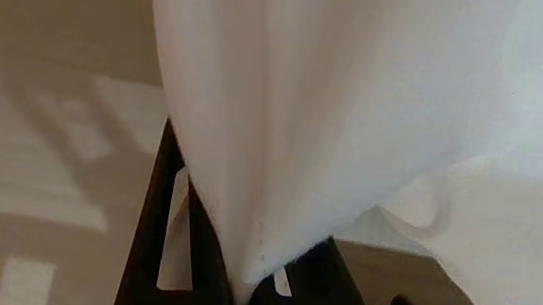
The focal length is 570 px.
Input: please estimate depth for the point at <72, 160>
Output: approx. 76.9cm
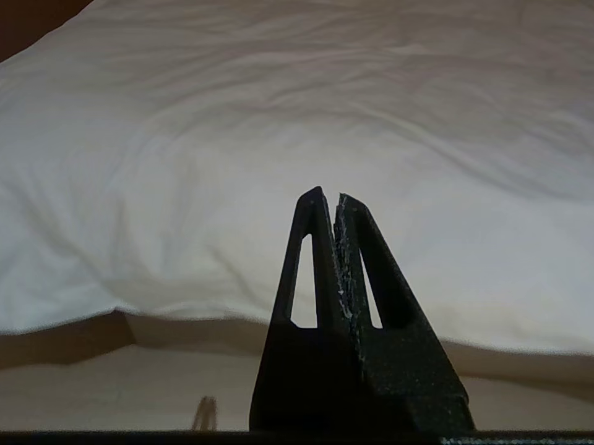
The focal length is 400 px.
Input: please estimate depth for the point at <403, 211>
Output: approx. 48.8cm
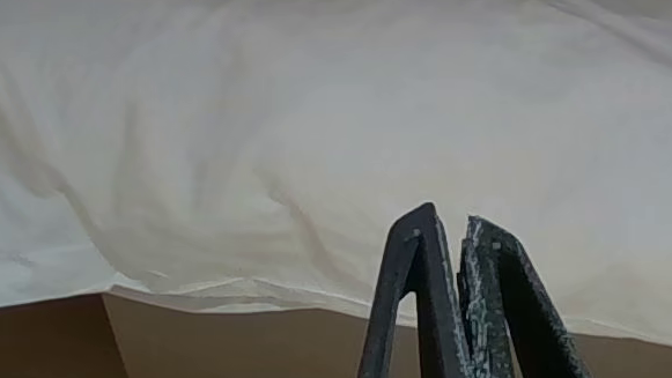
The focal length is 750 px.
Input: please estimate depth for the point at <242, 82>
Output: approx. 63.2cm
